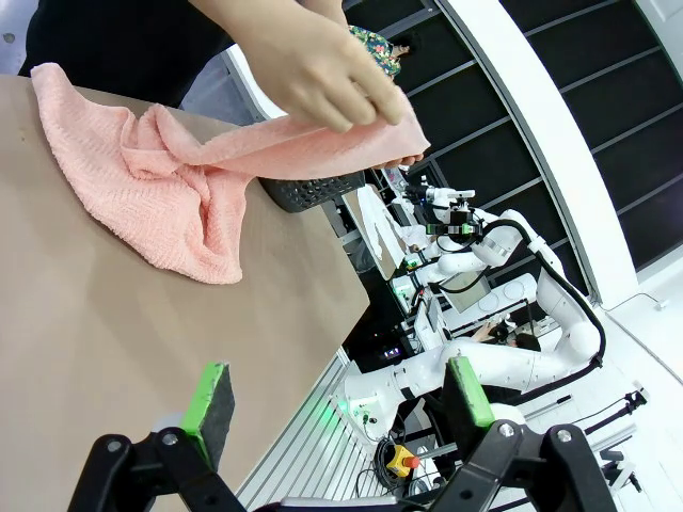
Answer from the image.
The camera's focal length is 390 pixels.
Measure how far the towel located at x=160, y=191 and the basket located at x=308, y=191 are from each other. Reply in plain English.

A straight line from the towel located at x=160, y=191 to the basket located at x=308, y=191 would be 44.6 cm long.

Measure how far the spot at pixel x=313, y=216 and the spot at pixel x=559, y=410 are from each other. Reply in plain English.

A straight line from the spot at pixel x=313, y=216 to the spot at pixel x=559, y=410 would be 309.0 cm long.

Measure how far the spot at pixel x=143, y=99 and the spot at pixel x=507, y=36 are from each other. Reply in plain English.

A straight line from the spot at pixel x=143, y=99 to the spot at pixel x=507, y=36 would be 419.5 cm long.

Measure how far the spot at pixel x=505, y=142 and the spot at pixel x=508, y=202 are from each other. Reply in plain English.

A straight line from the spot at pixel x=505, y=142 to the spot at pixel x=508, y=202 would be 68.2 cm long.

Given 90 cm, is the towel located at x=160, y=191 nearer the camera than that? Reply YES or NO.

YES

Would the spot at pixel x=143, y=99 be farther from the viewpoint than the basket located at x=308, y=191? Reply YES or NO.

NO

